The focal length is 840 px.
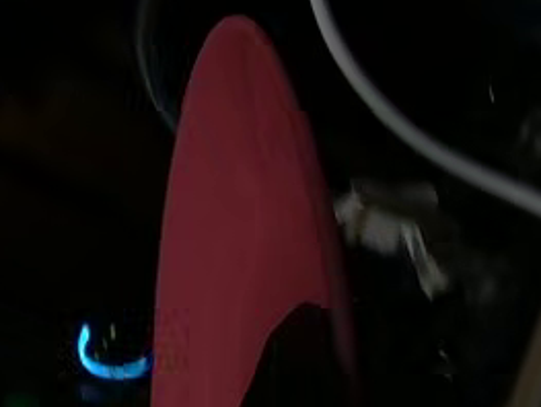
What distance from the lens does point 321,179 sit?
4.13 inches

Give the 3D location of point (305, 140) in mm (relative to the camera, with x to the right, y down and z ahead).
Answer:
(4, -8, 109)

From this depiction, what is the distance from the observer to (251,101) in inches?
6.02

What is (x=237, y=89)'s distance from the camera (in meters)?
0.161

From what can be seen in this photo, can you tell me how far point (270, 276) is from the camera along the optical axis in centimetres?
15.0

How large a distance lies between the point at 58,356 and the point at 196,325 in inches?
13.81

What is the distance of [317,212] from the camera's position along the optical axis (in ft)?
0.332

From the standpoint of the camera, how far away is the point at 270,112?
127mm

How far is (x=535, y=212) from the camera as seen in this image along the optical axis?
0.500 m

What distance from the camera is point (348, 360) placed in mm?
87

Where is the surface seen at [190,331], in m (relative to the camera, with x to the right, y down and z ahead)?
(-0.020, 0.032, 0.208)

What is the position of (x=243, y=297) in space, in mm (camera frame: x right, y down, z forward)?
(-5, 19, 166)

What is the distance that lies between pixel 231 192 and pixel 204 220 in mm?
22

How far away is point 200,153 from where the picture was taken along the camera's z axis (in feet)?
0.620
